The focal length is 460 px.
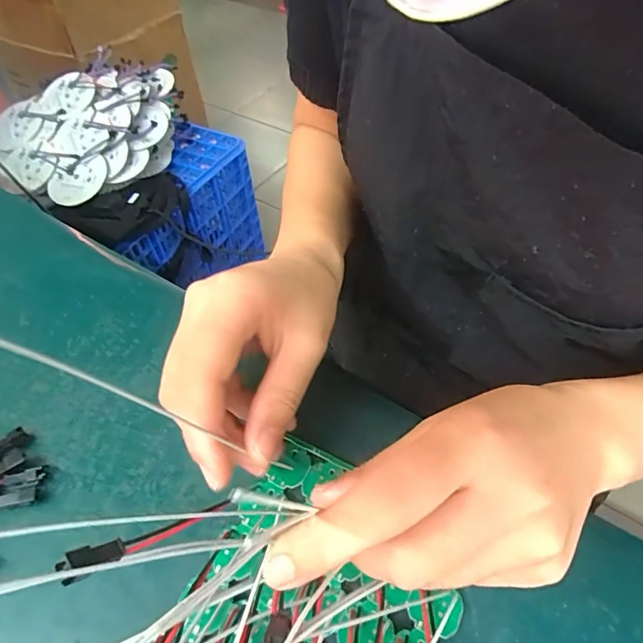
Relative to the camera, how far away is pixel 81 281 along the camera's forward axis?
1.111 ft

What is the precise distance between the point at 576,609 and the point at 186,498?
0.186m

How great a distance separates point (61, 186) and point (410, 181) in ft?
2.764

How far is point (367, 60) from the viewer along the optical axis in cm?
23.5

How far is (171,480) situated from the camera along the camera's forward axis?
0.801 ft

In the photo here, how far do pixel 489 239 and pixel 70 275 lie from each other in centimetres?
29.1

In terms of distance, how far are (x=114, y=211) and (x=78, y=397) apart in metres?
0.683

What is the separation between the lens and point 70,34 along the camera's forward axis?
1.141 meters

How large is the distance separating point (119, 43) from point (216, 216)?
2.119 ft

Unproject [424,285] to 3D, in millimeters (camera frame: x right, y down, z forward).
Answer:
(68, -24, 299)

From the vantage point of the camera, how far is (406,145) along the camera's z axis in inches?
9.66

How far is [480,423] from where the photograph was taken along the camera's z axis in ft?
0.513

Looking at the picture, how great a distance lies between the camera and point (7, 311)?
32.0 cm

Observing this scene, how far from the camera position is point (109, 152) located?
88.6 cm

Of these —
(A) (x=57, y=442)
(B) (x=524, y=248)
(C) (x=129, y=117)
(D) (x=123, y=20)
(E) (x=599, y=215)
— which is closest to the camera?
(E) (x=599, y=215)

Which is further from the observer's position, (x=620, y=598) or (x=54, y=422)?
(x=54, y=422)

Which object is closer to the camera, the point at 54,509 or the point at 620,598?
the point at 620,598

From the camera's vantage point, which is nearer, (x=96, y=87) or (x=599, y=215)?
(x=599, y=215)

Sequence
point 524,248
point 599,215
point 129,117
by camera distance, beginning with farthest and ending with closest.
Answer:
point 129,117
point 524,248
point 599,215

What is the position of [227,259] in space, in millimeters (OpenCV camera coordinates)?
(-240, -162, 1201)

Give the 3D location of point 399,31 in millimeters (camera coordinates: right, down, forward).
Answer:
(37, -137, 214)

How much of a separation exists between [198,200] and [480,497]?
964mm

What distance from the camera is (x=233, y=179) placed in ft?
3.534
